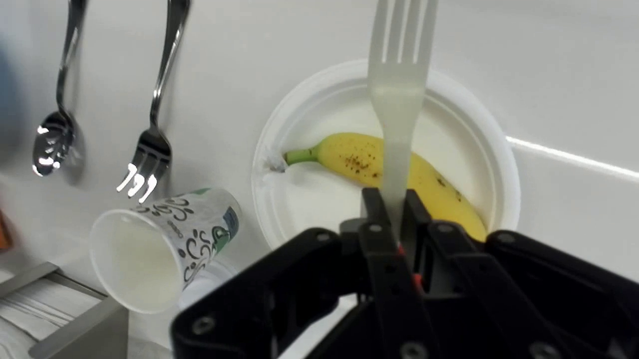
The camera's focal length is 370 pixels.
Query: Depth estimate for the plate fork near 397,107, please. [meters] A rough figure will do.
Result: 0.17m.
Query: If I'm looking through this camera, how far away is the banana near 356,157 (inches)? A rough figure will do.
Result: 12in.
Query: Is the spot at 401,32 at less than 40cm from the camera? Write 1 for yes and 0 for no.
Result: 1
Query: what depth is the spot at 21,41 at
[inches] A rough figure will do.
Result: 16in.
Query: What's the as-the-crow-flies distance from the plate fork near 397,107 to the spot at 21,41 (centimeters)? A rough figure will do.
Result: 46cm.
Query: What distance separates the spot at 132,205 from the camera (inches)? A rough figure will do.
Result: 17in.
